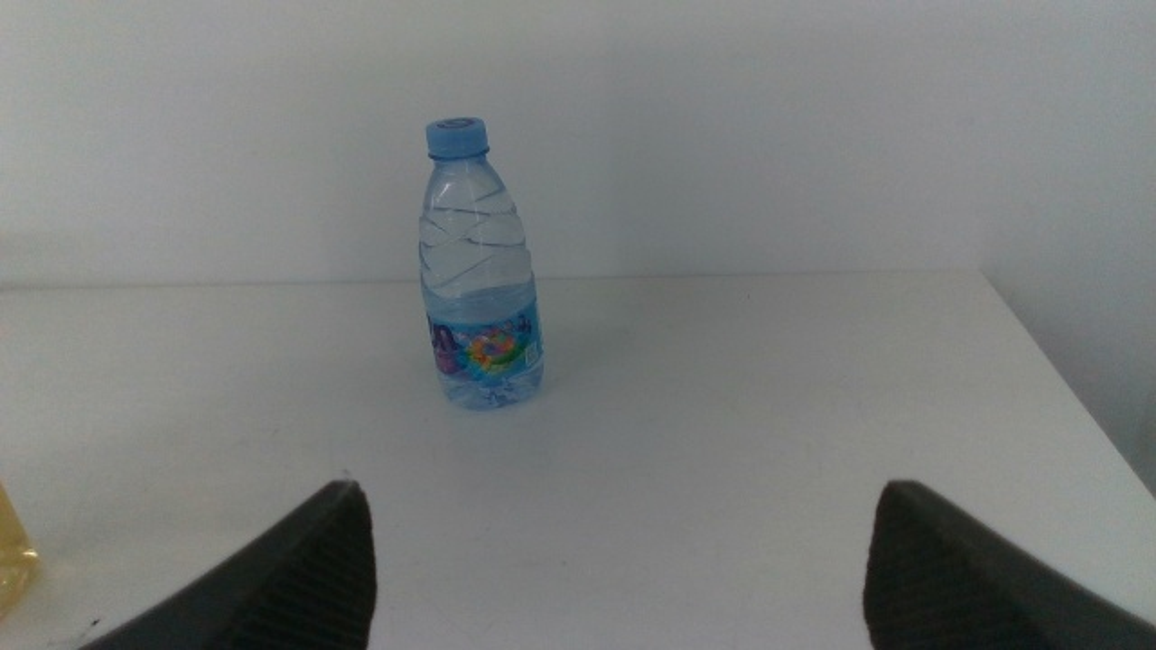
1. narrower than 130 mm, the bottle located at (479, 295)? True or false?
True.
